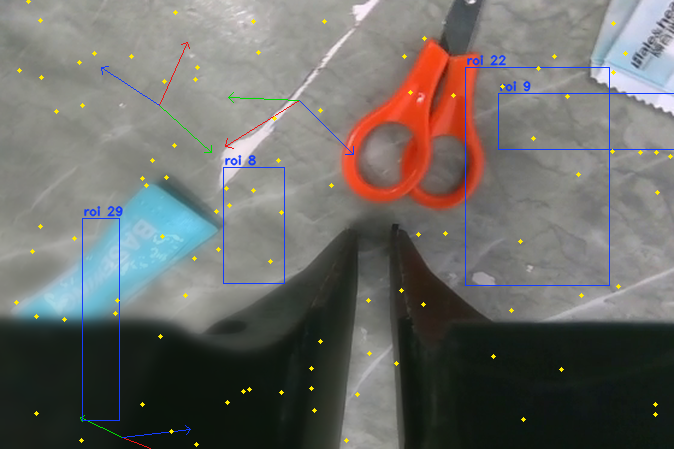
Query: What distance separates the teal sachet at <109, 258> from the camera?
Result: 14.6 centimetres
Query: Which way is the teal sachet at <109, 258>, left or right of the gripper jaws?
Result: left
